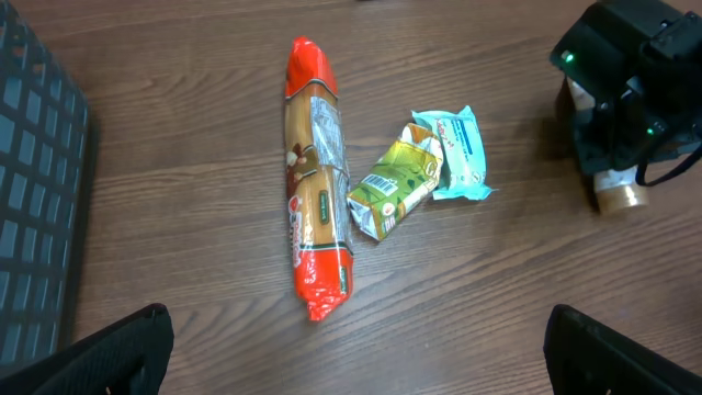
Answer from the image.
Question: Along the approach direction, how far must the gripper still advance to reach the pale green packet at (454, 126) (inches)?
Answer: About 13.1 in.

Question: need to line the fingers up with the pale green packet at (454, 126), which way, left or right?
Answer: Right.

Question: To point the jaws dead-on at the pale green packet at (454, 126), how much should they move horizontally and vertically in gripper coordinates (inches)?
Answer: Right: 4.6 in, then down: 1.3 in.

